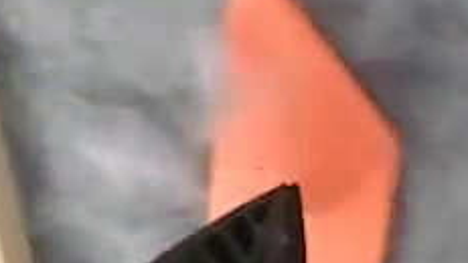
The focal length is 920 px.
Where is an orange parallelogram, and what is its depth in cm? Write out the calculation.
Position in the image: (298, 164)
Opposite edges: (210, 180), (393, 198)
Apparent size = √((393 − 210)² + (198 − 180)²) = 184 px
True size ≈ 2.8 cm
Distance from the camera = focal length × true size / apparent size = 920 × 2.8 / 184 = 14.0 cm
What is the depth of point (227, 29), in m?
0.132
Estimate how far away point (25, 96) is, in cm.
13.6
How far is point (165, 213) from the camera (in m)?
0.141
